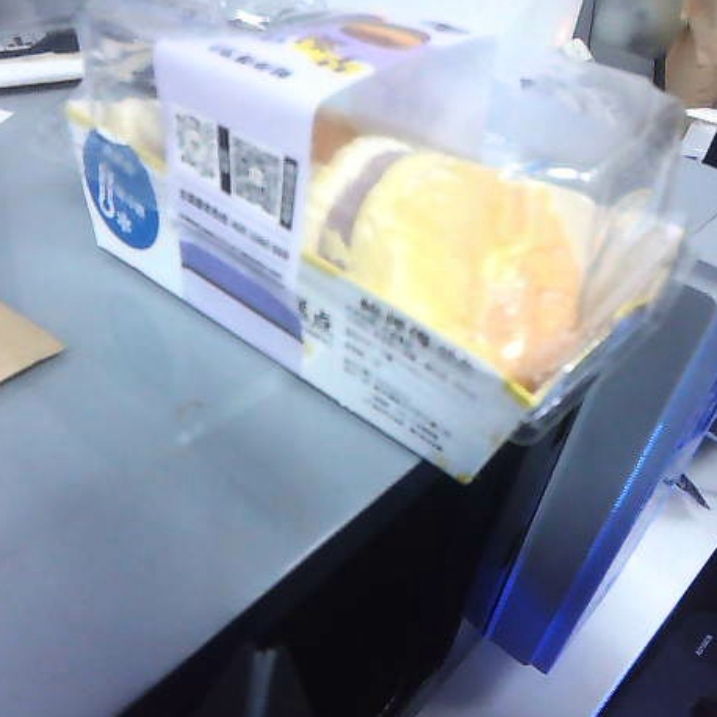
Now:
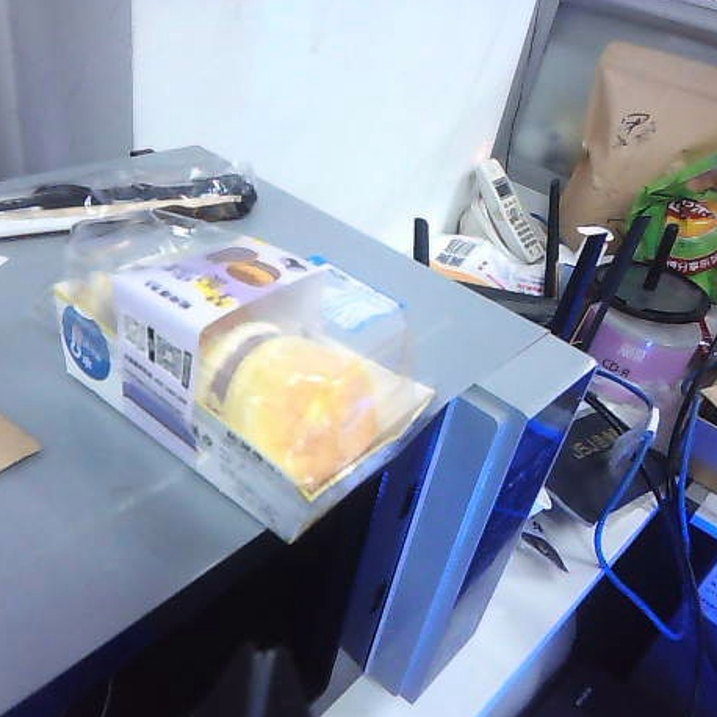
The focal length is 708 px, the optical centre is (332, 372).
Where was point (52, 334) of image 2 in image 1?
[73, 194]
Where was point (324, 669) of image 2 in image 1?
[447, 643]
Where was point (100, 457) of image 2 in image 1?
[154, 360]
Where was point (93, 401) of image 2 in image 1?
[136, 283]
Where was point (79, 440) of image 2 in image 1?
[119, 337]
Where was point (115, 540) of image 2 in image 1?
[185, 485]
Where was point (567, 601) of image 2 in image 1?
[713, 544]
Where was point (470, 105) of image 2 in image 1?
out of view
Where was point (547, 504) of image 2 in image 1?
hidden
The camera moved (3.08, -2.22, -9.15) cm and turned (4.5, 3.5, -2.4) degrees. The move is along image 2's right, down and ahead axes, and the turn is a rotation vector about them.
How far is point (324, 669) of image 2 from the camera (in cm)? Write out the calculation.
In image 1: (447, 643)
Lens distortion: small
With the camera's turn undone = (447, 643) rotated by (-4.5, -3.5, 2.4) degrees = (393, 710)
Disparity in x = 393 − 324 = 69 px
Pixels from centre = 393 − 332 = 61 px
Depth = (focal length × move right − pixels from centre × move ahead) ÷ disparity = (708 × 3.08 − 61 × (-9.15)) ÷ 69 = (2180.64 − (-558.15)) ÷ 69 = 2738.79 ÷ 69 = 39.7 cm
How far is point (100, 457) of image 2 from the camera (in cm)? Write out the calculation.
In image 1: (154, 360)
Lens distortion: small
With the camera's turn undone = (154, 360) rotated by (-4.5, -3.5, 2.4) degrees = (106, 407)
Disparity in y = 407 − 457 = -50 px
Pixels from centre = 407 − 372 = 35 px
Depth = (focal length × move down − pixels from centre × move ahead) ÷ disparity = (708 × (-2.22) − 35 × (-9.15)) ÷ (-50) = (-1571.76 − (-320.25)) ÷ (-50) = -1251.51 ÷ (-50) = 25.0 cm
